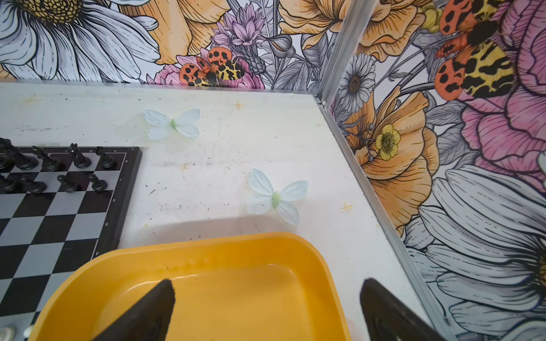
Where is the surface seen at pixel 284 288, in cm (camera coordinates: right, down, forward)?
(2.1, 12.7, 24.0)

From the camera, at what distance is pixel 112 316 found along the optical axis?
19.7 centimetres

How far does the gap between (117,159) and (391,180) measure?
485mm

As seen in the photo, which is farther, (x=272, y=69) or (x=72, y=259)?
(x=272, y=69)

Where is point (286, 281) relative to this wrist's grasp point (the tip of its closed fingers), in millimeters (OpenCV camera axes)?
(25, 71, 150)

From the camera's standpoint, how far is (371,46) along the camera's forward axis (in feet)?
1.337

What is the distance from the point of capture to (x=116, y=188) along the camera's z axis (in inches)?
10.42

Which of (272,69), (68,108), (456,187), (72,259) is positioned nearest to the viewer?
(72,259)

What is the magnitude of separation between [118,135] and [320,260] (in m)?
0.378

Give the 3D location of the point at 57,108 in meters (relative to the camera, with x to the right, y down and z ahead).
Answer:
(-0.384, -0.123, 0.351)

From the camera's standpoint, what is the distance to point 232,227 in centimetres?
27.8

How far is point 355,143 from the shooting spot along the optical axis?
476mm

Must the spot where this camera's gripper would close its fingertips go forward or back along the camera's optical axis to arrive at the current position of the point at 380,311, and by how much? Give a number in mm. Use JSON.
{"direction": "back", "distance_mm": 17}

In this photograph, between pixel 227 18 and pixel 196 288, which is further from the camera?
pixel 227 18

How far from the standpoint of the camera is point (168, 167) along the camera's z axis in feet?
1.038

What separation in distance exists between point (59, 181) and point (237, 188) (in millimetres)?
224

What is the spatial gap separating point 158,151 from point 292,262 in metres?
0.277

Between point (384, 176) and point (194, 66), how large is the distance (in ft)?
1.591

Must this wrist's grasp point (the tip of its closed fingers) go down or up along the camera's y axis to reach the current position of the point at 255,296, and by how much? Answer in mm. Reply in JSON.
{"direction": "down", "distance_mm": 80}

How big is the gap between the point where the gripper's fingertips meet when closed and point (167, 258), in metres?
0.148

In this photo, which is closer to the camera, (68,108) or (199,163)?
(199,163)

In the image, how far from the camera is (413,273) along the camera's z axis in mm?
301

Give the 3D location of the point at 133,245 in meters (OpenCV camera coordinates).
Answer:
(-0.170, 0.078, 0.244)

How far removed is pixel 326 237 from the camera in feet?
0.961

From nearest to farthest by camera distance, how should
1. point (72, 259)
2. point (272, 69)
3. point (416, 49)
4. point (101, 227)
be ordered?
point (72, 259)
point (101, 227)
point (416, 49)
point (272, 69)

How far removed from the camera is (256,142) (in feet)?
1.257

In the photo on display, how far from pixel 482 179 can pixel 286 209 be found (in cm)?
26.1
